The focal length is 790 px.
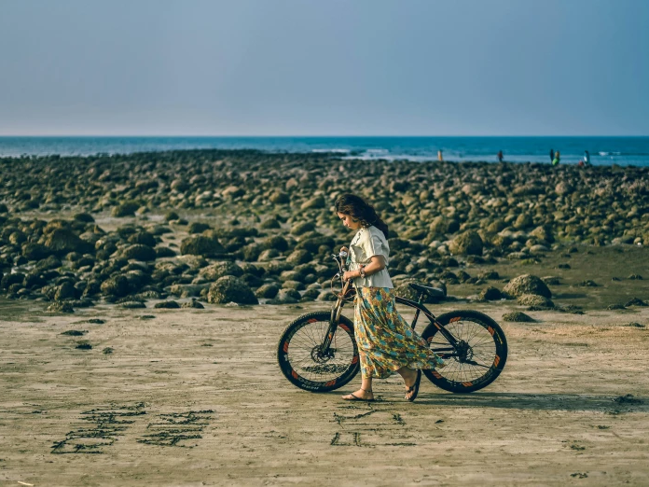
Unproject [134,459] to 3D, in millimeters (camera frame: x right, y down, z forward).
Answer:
(-1257, 1430, 5259)

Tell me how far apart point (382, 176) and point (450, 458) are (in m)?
39.4

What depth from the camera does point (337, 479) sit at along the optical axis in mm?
4902

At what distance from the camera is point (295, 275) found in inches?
533

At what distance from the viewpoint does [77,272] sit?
14.8 metres

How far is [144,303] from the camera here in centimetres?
1175

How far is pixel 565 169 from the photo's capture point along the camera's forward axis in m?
48.8

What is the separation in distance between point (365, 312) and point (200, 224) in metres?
14.9

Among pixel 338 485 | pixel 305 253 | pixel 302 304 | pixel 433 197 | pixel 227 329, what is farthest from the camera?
pixel 433 197

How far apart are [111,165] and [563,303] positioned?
162 feet

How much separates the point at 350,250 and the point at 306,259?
909 cm

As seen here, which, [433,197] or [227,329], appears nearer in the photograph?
[227,329]

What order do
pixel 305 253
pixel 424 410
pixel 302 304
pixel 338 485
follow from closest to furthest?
pixel 338 485 → pixel 424 410 → pixel 302 304 → pixel 305 253

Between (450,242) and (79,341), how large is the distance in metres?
9.57

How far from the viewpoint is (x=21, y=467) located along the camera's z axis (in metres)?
5.13

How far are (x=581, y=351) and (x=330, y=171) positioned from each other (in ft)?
140

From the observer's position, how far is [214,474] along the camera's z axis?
5.00 meters

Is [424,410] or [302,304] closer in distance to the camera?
[424,410]

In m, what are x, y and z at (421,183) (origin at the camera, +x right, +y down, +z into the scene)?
(4.78, -2.95, 38.81)

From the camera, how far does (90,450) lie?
5437mm

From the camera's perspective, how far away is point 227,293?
11.8 metres

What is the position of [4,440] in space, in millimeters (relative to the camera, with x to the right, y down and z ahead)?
(-2273, 1400, 5641)
